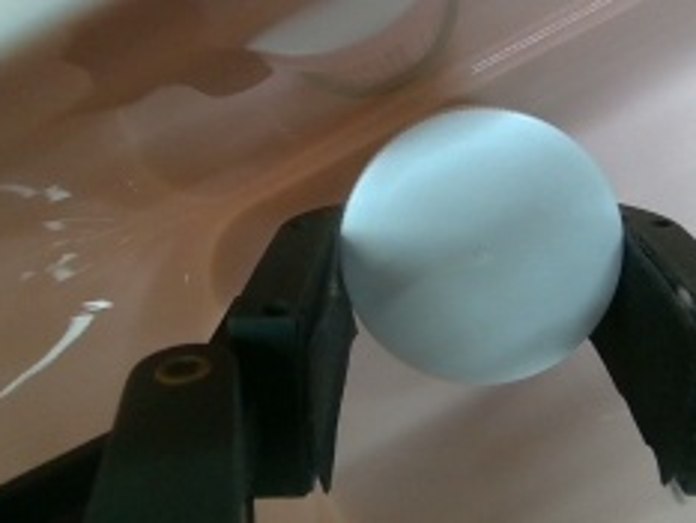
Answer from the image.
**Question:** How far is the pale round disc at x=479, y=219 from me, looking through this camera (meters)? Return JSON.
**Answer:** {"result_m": 0.090}

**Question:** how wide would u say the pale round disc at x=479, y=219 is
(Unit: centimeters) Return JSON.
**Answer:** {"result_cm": 4.0}

